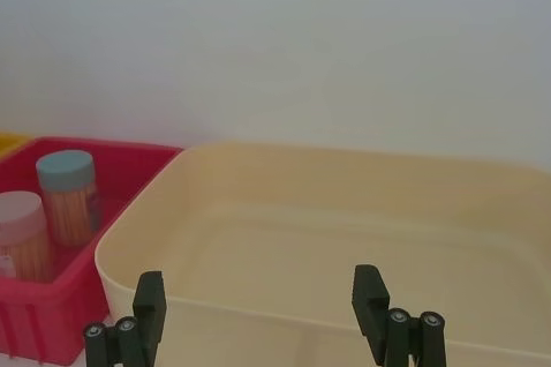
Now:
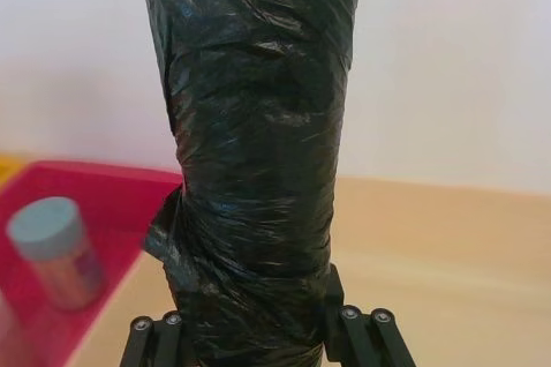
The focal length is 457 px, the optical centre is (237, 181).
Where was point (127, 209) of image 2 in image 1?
[120, 177]
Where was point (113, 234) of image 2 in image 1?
[104, 201]
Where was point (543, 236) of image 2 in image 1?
[435, 187]
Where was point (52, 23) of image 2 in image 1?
[80, 21]
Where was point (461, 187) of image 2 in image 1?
[380, 152]
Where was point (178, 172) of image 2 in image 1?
[166, 148]
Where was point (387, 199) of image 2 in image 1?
[329, 162]
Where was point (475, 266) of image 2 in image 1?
[392, 215]
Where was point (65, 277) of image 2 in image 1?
[76, 212]
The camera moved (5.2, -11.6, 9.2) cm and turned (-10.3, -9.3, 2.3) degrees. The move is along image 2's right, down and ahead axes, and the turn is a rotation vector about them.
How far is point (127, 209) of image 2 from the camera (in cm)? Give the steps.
Same point in image 1: (120, 177)
Lens distortion: small
With the camera's turn undone = (120, 177) rotated by (10.3, 9.3, -2.3) degrees = (194, 98)
Shift in y = 98 - 209 = -111 px
Pixels from centre = 98 - 181 = -83 px
Depth = (focal length * move down - pixels from centre * move ahead) / shift = (457 * (-11.6) - (-83) * 9.2) / (-111) = (-5301.2 - (-763.6)) / (-111) = -4537.6 / (-111) = 40.9 cm
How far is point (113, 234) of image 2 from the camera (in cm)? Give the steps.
Same point in image 1: (104, 201)
Lens distortion: small
With the camera's turn undone = (104, 201) rotated by (10.3, 9.3, -2.3) degrees = (180, 123)
Shift in y = 123 - 234 = -111 px
Pixels from centre = 123 - 181 = -58 px
Depth = (focal length * move down - pixels from centre * move ahead) / shift = (457 * (-11.6) - (-58) * 9.2) / (-111) = (-5301.2 - (-533.6)) / (-111) = -4767.6 / (-111) = 43.0 cm
